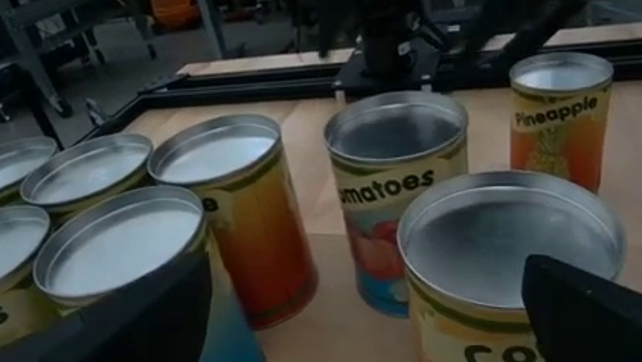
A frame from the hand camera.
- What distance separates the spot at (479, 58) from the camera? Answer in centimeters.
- 58.7 cm
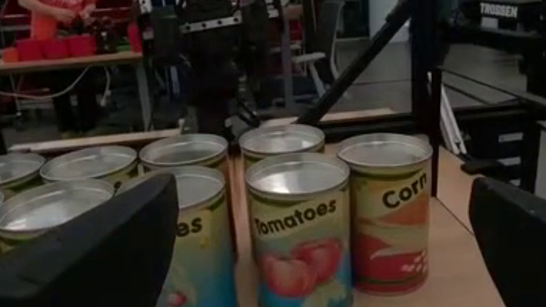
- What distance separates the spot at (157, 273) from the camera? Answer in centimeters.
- 9.6 cm
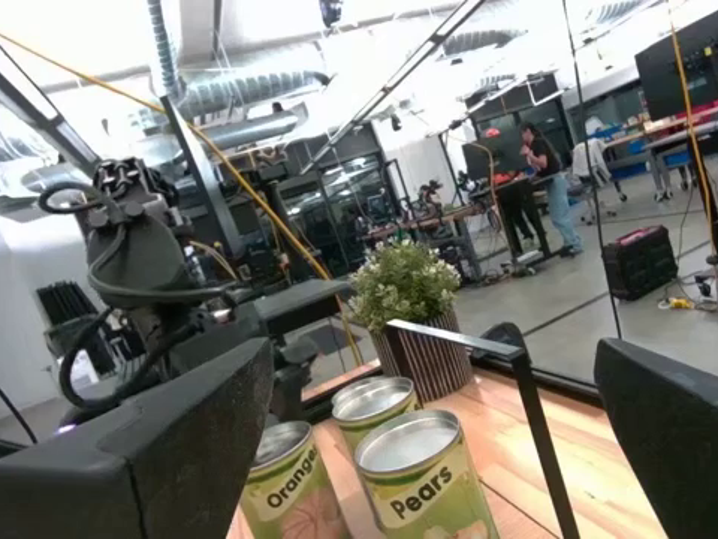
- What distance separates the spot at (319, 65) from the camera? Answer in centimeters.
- 455.7 cm
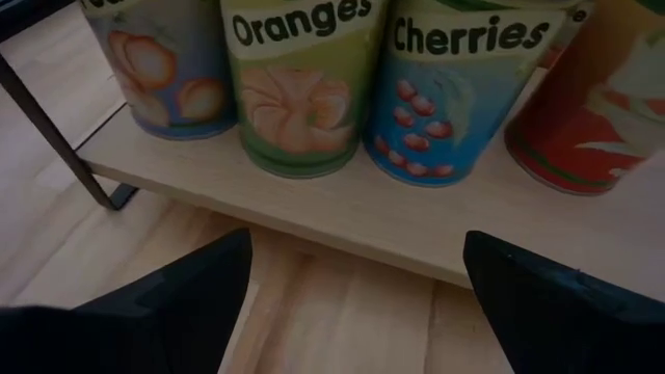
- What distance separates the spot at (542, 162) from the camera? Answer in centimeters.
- 18.2 cm
